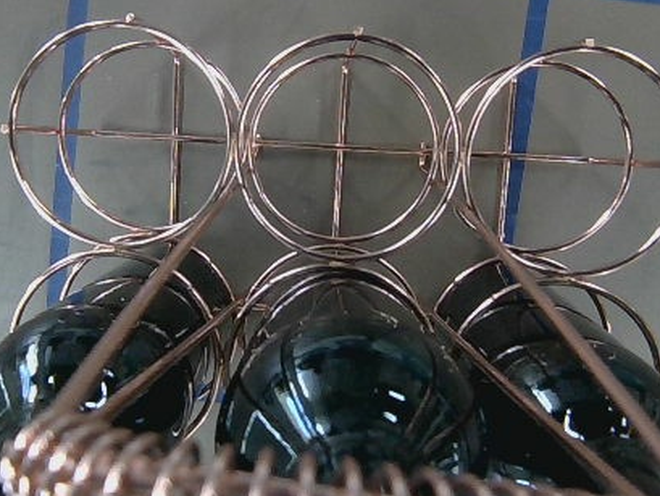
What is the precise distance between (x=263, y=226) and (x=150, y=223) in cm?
6.1

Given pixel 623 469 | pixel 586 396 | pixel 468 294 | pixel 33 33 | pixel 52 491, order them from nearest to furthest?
pixel 52 491, pixel 623 469, pixel 586 396, pixel 468 294, pixel 33 33

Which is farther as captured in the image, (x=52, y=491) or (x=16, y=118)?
(x=16, y=118)

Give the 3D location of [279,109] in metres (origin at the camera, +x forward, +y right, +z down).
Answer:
(0.390, -0.026, -0.073)

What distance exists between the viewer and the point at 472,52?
38.6 cm

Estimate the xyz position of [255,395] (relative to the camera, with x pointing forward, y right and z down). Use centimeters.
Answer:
(17.2, -1.7, 3.4)

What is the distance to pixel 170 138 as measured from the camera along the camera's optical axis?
391 mm

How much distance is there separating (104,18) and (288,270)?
0.535ft

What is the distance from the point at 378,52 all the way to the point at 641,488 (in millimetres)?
254

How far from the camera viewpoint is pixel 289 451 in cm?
15.5

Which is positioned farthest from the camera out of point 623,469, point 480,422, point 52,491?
point 623,469

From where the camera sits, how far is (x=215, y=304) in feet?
1.117

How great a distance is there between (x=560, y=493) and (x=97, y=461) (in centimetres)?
5.5

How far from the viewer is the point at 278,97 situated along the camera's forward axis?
0.389 metres

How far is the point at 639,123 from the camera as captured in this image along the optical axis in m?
0.390

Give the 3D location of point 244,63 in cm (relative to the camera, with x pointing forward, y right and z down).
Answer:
(38.7, -4.5, -9.6)

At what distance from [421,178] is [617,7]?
0.131m

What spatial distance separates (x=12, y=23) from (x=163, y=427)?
9.76 inches

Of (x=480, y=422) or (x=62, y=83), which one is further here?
(x=62, y=83)

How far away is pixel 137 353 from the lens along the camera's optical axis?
0.812ft

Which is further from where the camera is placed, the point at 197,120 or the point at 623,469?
the point at 197,120

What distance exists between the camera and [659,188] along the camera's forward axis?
1.299 feet

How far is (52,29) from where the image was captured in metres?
0.386
